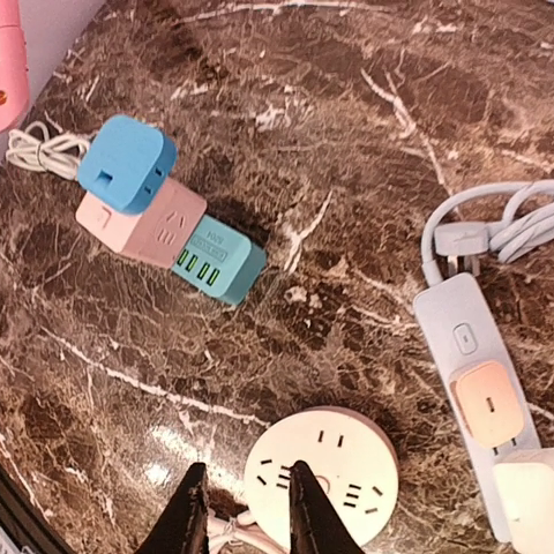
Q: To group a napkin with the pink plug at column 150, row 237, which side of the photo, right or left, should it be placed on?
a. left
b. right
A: a. left
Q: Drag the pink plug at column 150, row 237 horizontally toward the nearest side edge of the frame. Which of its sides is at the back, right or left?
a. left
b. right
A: b. right
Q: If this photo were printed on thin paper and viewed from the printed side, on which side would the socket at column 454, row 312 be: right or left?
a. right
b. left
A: a. right
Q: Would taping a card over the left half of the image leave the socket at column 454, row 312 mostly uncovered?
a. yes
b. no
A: a. yes
